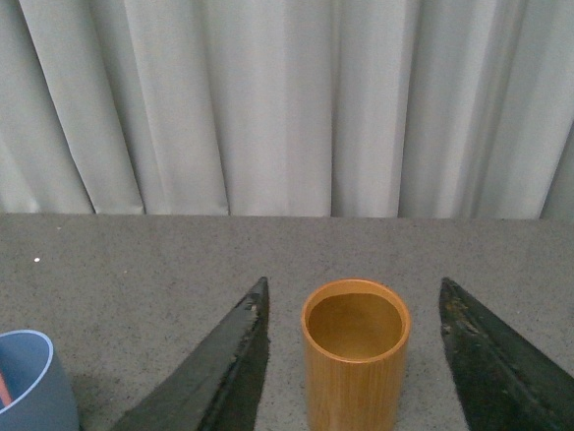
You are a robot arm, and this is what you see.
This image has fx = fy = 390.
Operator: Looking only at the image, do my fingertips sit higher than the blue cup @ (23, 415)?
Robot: yes
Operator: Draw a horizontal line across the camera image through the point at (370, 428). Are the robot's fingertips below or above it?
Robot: above
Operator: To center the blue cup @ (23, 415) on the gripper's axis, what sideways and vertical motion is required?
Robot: left by 21.7 cm and down by 20.4 cm
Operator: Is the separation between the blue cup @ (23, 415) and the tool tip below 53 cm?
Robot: yes
